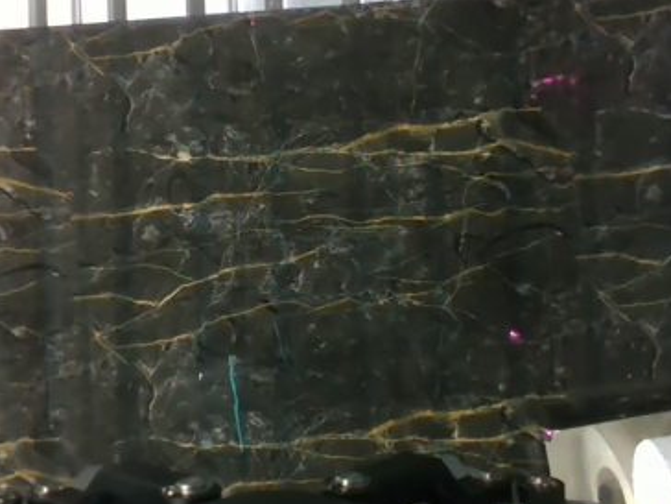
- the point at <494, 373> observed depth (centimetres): 43
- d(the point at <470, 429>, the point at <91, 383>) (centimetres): 19
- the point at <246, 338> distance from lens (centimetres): 42
